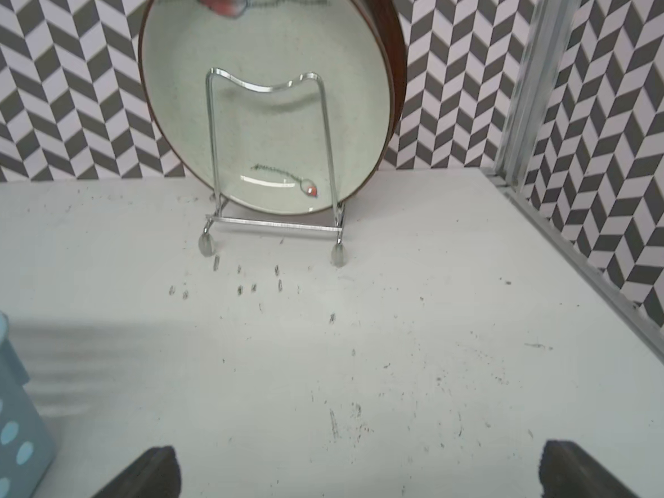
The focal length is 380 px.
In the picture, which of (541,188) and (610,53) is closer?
(610,53)

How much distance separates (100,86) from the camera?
0.389m

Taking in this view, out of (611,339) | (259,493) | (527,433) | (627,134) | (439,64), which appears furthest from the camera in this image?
(439,64)

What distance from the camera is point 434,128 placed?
18.75 inches

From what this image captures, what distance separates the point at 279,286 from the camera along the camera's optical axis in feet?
0.983

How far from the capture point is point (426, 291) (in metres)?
0.304

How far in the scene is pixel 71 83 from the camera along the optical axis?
383 mm

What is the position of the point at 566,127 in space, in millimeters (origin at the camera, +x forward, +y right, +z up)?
(431, 267, 130)

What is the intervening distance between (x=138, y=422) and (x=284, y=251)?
6.53 inches

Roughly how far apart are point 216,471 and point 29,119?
0.408 metres

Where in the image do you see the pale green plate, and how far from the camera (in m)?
(265,63), 0.255 m

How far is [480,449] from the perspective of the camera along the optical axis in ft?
0.681

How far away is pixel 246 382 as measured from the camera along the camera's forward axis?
0.231 m

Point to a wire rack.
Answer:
(273, 223)

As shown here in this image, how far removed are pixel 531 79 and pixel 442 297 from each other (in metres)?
0.307

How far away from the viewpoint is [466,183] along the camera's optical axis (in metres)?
0.472

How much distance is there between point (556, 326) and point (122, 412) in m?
0.296

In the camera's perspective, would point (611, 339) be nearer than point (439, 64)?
Yes

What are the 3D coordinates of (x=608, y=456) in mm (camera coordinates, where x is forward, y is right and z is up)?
(210, 150, -105)
